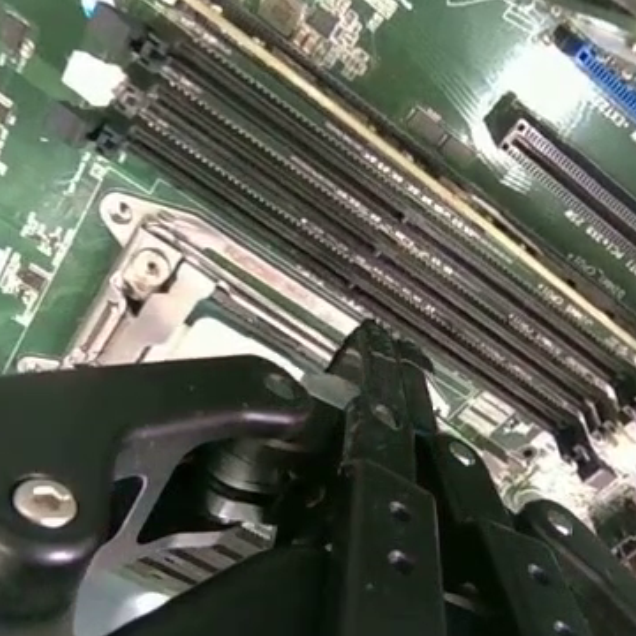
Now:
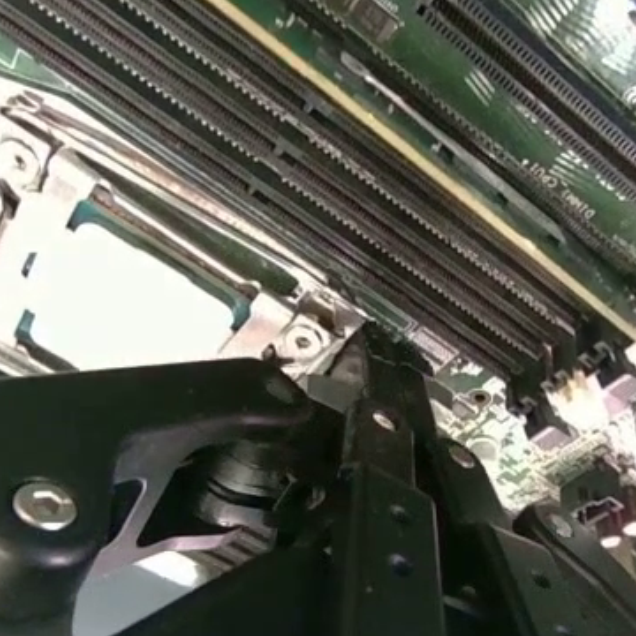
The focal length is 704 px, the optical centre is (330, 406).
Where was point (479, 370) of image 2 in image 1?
[529, 428]
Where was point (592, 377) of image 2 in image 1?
[632, 425]
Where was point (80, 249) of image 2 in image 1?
[193, 341]
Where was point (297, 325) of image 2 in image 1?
hidden
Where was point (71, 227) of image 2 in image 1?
[189, 321]
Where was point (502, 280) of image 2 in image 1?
[552, 348]
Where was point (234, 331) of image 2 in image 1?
hidden
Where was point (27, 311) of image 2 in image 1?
hidden
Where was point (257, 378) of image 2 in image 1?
on the gripper
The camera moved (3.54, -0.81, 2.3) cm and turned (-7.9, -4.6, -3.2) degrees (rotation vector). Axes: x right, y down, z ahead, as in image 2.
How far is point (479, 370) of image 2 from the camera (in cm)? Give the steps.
Match in image 1: (529, 428)
Lens distortion: small
With the camera's turn undone = (529, 428) rotated by (7.9, 4.6, 3.2) degrees = (594, 343)
Shift in x = 594 - 479 = 115 px
Pixels from centre = 594 - 330 = 264 px
Depth = (focal length * move right - pixels from centre * move ahead) / shift = (704 * 3.54 - 264 * 2.3) / 115 = (2492.16 - 607.2) / 115 = 1884.96 / 115 = 16.4 cm
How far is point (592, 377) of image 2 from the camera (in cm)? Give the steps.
Match in image 1: (632, 425)
Lens distortion: small
With the camera's turn undone = (632, 425) rotated by (7.9, 4.6, 3.2) degrees = (704, 346)
Shift in x = 704 - 592 = 112 px
Pixels from centre = 704 - 330 = 374 px
Depth = (focal length * move right - pixels from centre * move ahead) / shift = (704 * 3.54 - 374 * 2.3) / 112 = (2492.16 - 860.2) / 112 = 1631.96 / 112 = 14.6 cm
